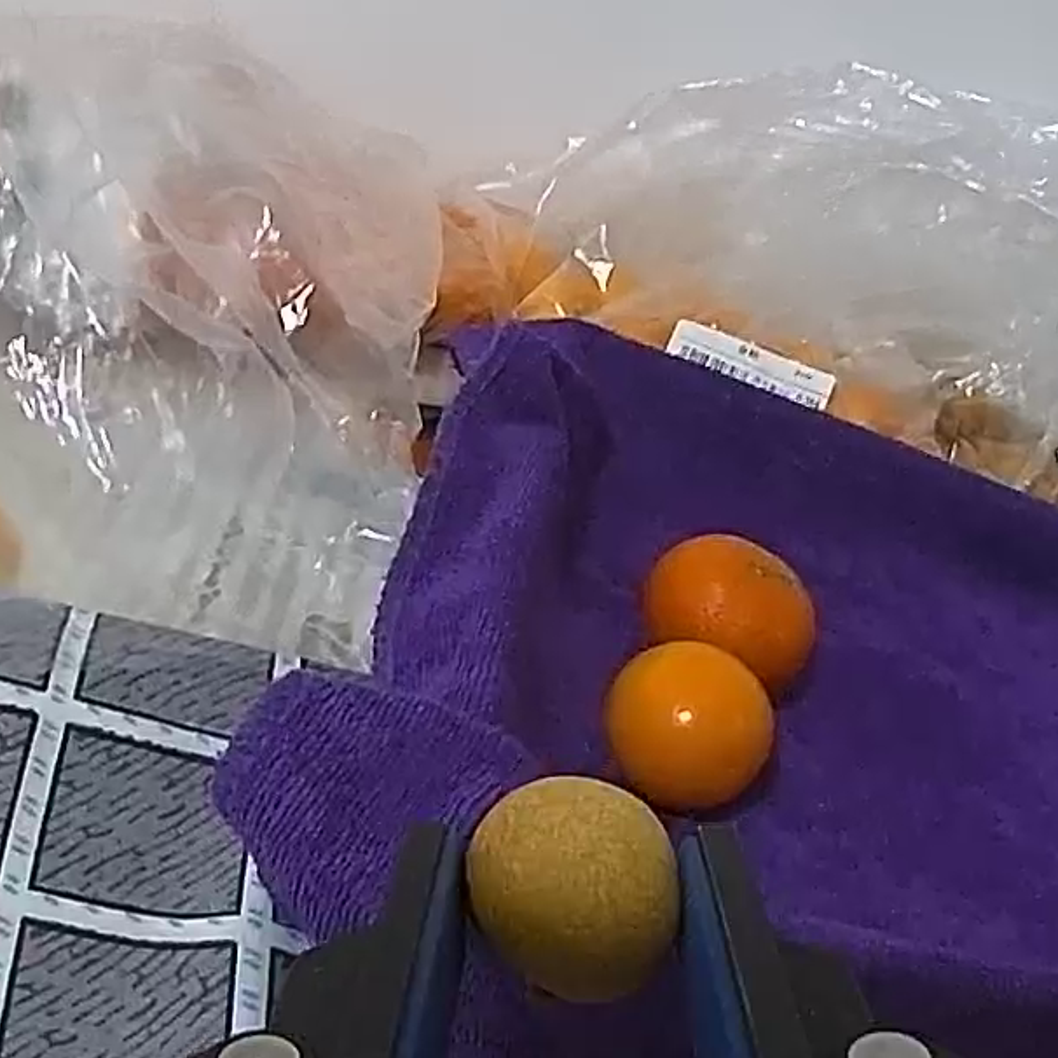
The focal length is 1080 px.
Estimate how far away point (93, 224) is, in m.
0.244
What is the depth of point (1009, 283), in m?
0.399
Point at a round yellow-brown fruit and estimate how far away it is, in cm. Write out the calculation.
Position in the image: (573, 887)
Opposite edges: (573, 777), (573, 1001)
Span in the image = 1001 − 777 = 224 px
True span ≈ 2.4 cm
Distance from the camera = focal length × true span ÷ span in the image = 1080 × 2.4 ÷ 224 = 11.6 cm
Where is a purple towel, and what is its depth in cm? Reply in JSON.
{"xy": [1023, 770], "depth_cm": 26.7}
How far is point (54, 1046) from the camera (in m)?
0.138
